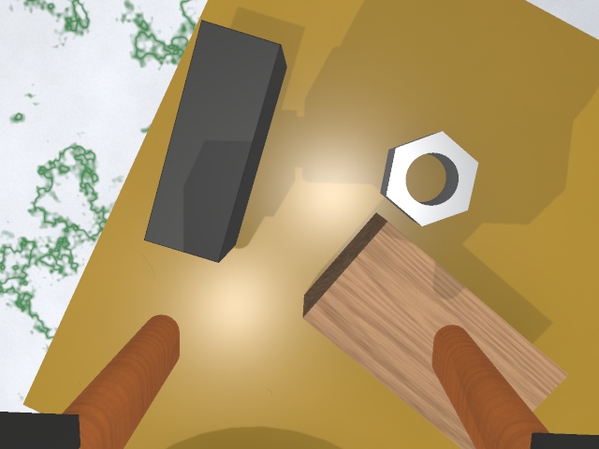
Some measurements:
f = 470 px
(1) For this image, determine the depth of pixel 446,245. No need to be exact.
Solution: 0.20 meters.
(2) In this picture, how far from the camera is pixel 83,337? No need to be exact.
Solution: 0.21 meters.
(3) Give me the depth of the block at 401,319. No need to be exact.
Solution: 0.17 meters.
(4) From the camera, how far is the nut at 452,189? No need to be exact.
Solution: 0.18 meters.
